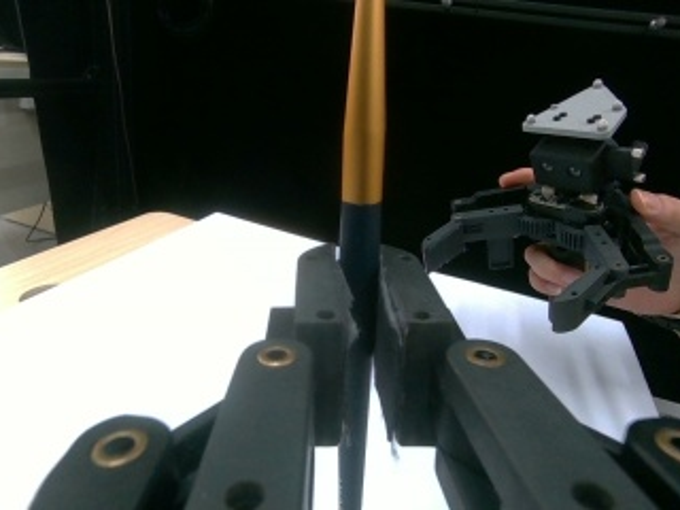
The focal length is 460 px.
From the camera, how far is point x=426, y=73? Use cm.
about 110.1 cm

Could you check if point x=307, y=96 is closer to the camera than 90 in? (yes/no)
yes

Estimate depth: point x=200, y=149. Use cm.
about 143.6 cm

